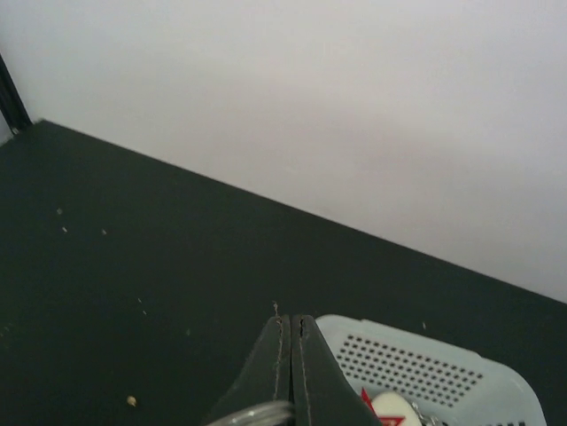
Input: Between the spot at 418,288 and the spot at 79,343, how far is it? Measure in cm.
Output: 50.2 centimeters
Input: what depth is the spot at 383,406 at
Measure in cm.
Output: 41.6 centimeters
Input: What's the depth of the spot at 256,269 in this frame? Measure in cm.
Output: 54.3 centimeters
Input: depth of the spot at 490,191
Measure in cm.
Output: 49.2 centimeters
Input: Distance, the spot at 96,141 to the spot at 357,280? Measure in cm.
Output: 55.3 centimeters
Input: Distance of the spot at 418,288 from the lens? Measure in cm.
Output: 56.8 centimeters
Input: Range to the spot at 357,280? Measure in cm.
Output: 56.0 centimeters
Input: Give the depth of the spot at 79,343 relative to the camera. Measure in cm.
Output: 43.3 centimeters
